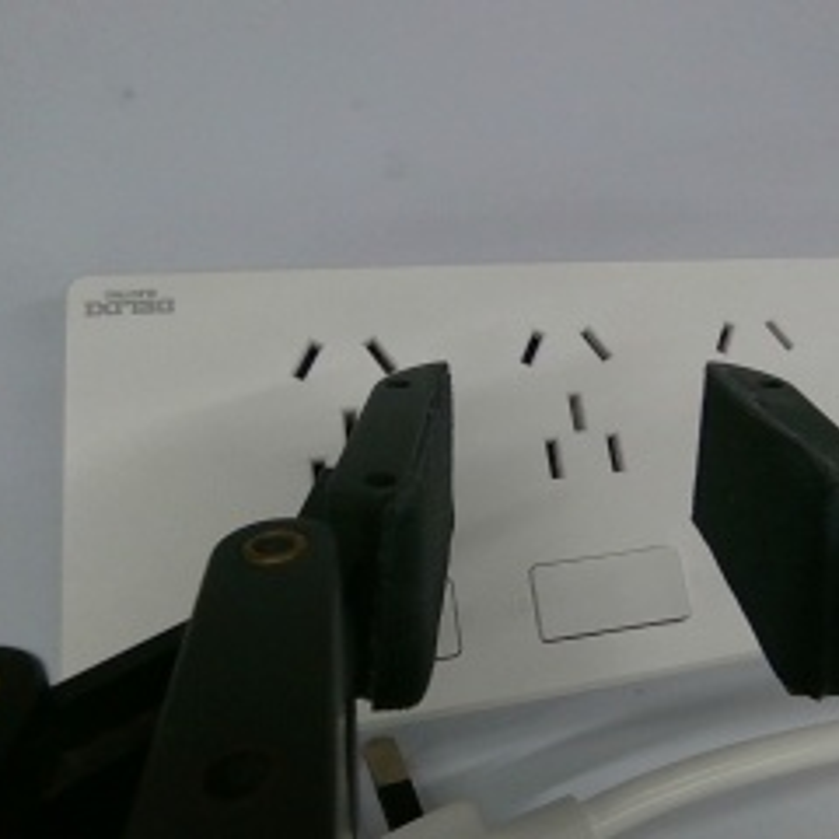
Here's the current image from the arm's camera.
Tap the white power strip on its left side, camera view. Does the white power strip end up closer or farther, relative to the switch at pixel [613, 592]? Answer: closer
Which side of the white power strip, right or left in the image, would need padding to protect it from a sideways knock against the switch? Answer: right
Which of the white power strip or the switch leaves more empty space between itself and the bottom of the image? Answer: the white power strip
